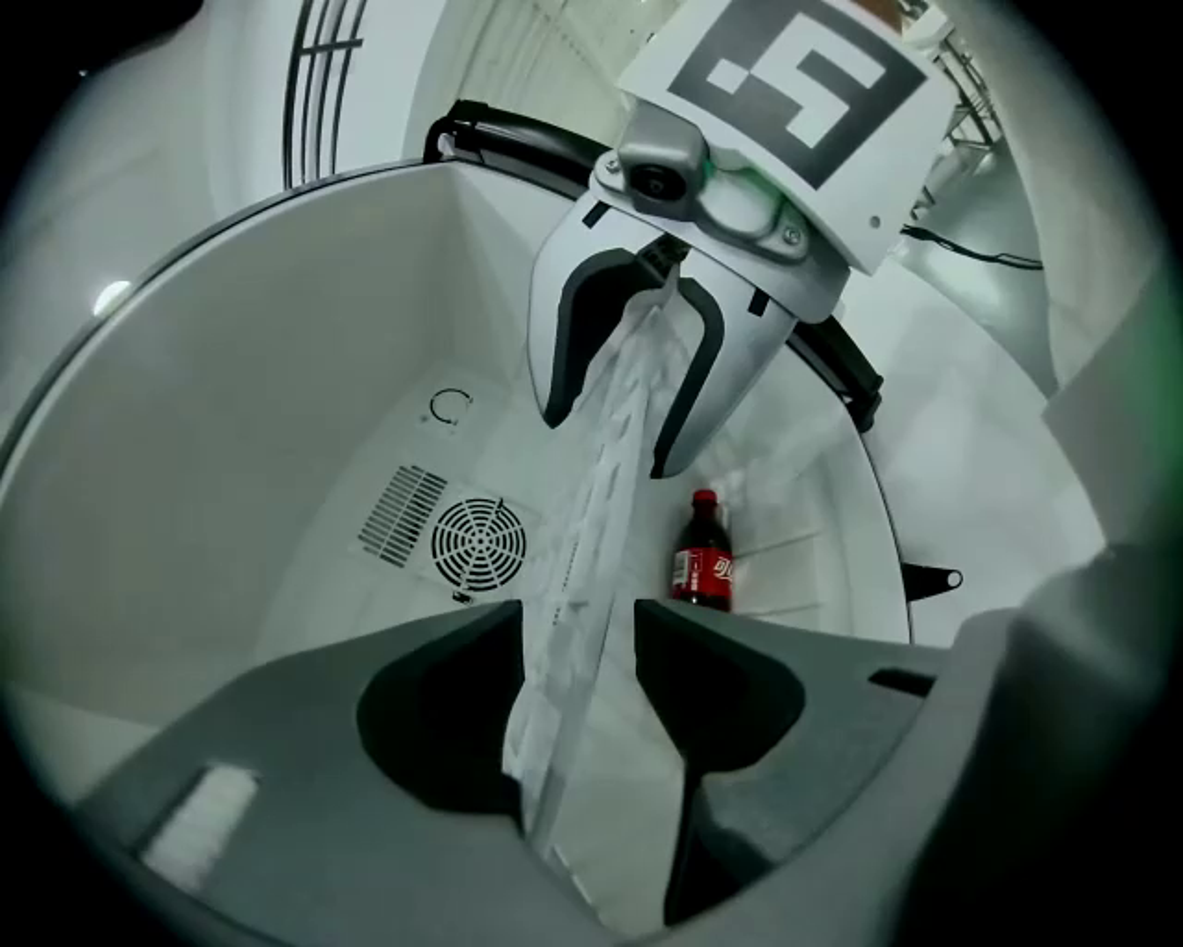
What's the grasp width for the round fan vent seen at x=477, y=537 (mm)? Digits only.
79
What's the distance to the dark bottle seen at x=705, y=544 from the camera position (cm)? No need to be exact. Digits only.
27
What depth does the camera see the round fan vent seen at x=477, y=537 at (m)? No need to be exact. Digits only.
0.22
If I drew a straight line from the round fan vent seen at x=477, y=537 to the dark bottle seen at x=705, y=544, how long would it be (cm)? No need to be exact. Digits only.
22
